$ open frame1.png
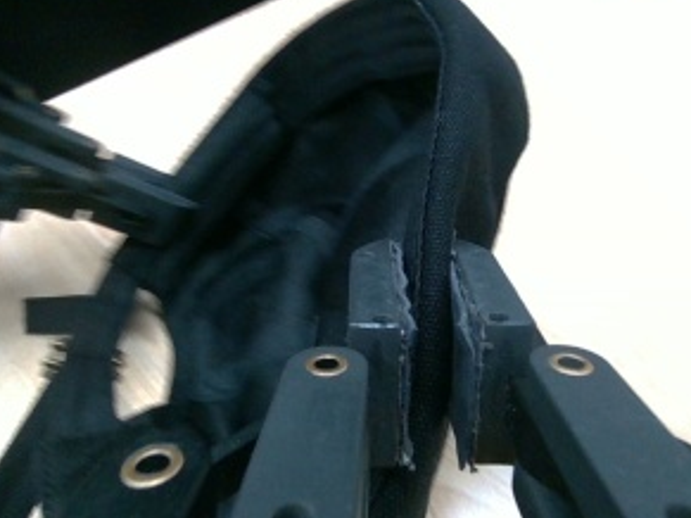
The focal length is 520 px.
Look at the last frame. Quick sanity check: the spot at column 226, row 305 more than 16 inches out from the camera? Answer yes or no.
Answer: No.
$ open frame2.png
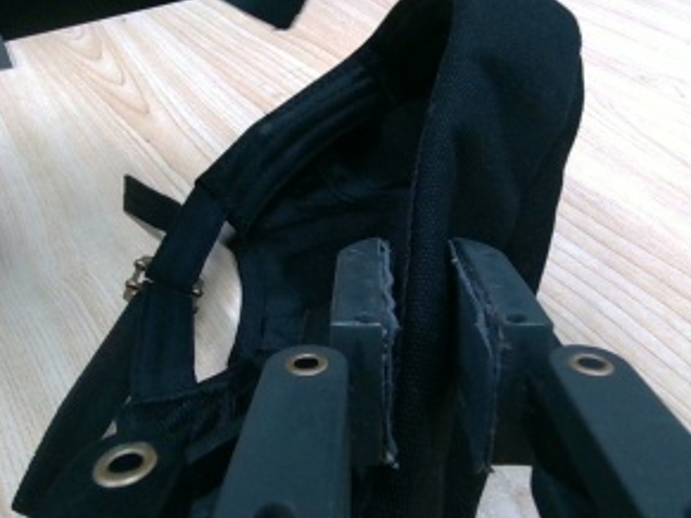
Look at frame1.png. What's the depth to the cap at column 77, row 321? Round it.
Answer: Approximately 9 inches.
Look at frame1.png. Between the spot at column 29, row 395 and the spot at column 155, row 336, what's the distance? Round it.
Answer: Approximately 2 inches.
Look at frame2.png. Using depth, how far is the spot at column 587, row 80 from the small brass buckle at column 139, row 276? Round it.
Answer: Approximately 12 inches.
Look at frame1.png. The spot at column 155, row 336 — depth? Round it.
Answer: Approximately 9 inches.
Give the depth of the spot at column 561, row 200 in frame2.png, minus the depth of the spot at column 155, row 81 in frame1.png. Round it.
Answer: -6 inches.
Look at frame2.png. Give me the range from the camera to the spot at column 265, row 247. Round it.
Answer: Approximately 9 inches.
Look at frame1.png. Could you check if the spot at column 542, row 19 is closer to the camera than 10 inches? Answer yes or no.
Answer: No.
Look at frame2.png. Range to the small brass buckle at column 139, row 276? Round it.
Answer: Approximately 9 inches.
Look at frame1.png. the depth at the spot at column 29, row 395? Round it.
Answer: Approximately 9 inches.
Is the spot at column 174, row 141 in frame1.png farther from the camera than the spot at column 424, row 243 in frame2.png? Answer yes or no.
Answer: Yes.
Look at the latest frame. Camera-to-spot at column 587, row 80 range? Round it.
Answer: Approximately 13 inches.
